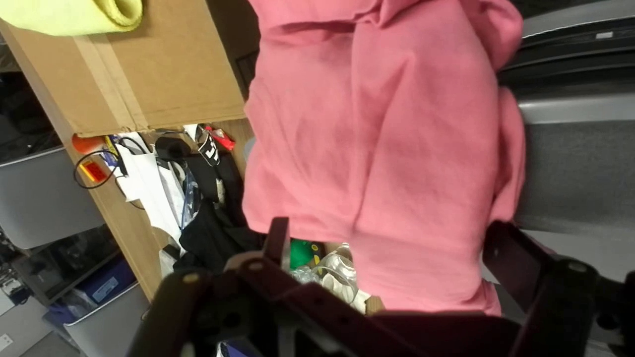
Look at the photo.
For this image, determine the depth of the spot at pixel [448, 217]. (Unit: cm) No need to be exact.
It's about 14 cm away.

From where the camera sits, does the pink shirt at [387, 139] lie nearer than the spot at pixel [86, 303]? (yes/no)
Yes

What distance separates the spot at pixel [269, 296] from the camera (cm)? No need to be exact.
The camera is 10 cm from the spot at pixel [269, 296].

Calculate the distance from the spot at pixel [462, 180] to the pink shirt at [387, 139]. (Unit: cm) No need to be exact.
The distance is about 3 cm.

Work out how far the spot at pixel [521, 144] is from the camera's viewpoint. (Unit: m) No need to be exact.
Looks like 0.12 m.

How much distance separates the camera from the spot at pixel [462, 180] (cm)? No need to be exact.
Roughly 13 cm from the viewpoint.

